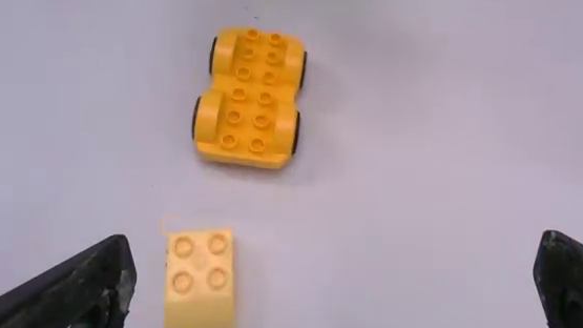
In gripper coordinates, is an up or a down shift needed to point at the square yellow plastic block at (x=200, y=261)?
Down.
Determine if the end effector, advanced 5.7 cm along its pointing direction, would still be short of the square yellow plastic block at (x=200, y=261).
Yep.
